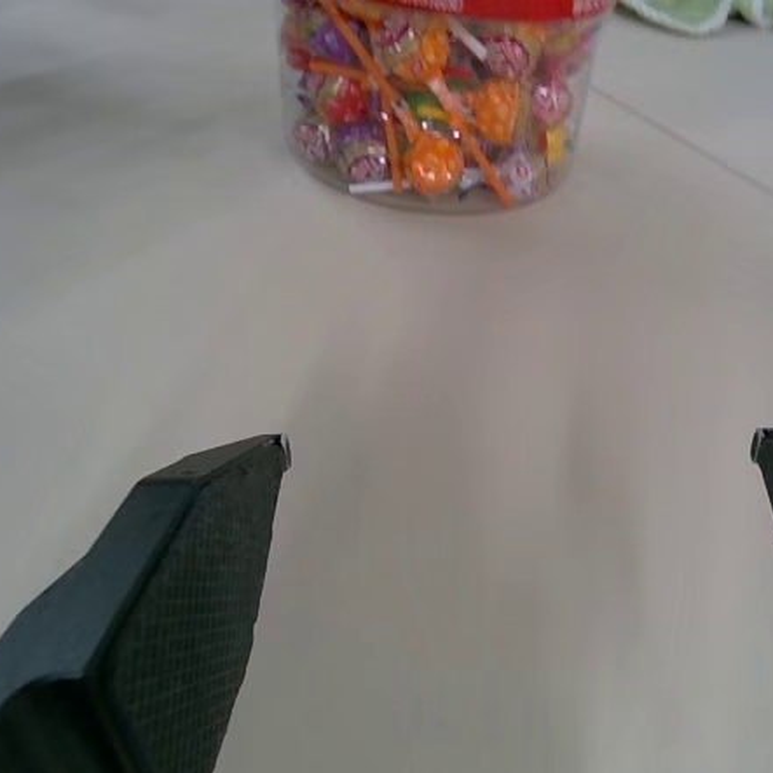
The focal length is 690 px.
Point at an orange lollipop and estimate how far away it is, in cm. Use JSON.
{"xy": [437, 164], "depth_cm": 25.8}
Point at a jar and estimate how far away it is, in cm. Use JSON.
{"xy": [440, 105], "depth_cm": 24.5}
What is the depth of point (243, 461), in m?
0.086
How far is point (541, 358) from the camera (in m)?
0.212
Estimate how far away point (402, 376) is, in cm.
19.9
